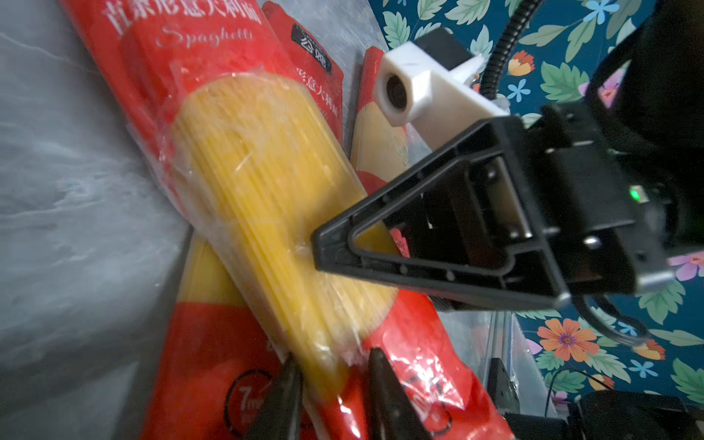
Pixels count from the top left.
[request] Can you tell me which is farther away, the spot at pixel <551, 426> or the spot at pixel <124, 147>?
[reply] the spot at pixel <551, 426>
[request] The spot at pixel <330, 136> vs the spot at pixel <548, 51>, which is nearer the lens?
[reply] the spot at pixel <330, 136>
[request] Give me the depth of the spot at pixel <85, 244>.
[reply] 9.1cm
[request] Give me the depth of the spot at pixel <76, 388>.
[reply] 7.9cm
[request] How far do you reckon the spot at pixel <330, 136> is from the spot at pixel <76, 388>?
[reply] 12.4cm
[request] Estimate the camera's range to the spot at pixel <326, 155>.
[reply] 10.6cm
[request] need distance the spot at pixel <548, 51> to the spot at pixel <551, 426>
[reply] 49.0cm
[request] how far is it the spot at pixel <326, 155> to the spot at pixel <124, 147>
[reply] 9.0cm
